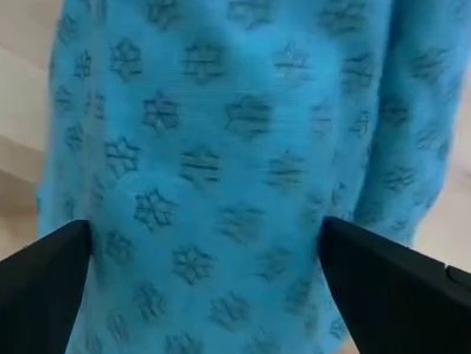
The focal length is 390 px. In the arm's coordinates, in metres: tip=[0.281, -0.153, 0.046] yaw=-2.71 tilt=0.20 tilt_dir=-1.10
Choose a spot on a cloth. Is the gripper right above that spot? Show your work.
Cloth: pixel (239, 166)
Where the gripper would land: (216, 240)
Gap right in the image ≈ 0.003 m
Gap up in the image ≈ 0.024 m
Image right, in the arm's axes = (cos(yaw), sin(yaw)) = (cos(-2.71), sin(-2.71)) = (-0.908, -0.418)
Image up, in the arm's axes = (-sin(yaw), cos(yaw)) = (0.418, -0.908)
Move = gap right · image right + gap up · image up = 0.003 · (-0.908, -0.418) + 0.024 · (0.418, -0.908) = (0.007, -0.023) m
New position = tip + move = (0.281, -0.153) + (0.007, -0.023) = (0.288, -0.176) m
Length of the move = √(0.007² + (-0.023)²) = 0.024 m
Lined up (within 0.02 m)? 0.024 ≥ 0.02, so no
